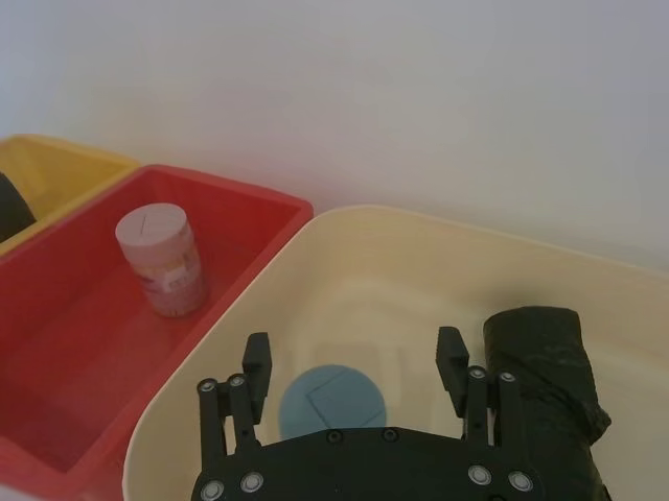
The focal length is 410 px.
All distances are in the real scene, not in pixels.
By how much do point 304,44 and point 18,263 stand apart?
0.837ft

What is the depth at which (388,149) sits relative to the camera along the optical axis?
0.30m

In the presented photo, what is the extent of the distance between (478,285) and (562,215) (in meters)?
0.07

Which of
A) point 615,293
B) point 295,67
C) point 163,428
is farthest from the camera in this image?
point 295,67

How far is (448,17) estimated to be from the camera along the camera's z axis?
0.23 m

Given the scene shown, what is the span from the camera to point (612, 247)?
267 mm

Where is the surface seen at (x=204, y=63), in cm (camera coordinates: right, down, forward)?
(-10.1, -15.1, 32.9)

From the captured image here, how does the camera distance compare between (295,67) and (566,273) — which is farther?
(295,67)

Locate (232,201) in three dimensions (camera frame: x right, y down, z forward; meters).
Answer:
(-0.080, -0.040, 0.337)

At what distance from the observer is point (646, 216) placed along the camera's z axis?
24.5 cm

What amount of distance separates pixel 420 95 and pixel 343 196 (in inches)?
4.40

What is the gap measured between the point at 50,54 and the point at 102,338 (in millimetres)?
299

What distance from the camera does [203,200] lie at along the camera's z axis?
0.35m

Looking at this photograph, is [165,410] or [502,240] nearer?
[165,410]

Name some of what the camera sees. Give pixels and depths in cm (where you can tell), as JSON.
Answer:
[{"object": "cream tray", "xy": [345, 261], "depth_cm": 31.1}, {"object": "slimmer crinkled black roll", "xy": [546, 364]}, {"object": "blue-lidded jar", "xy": [332, 399]}]

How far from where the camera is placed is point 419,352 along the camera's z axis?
0.28m

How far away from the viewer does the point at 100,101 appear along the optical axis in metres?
0.42

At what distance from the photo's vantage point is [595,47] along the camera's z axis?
0.21 metres
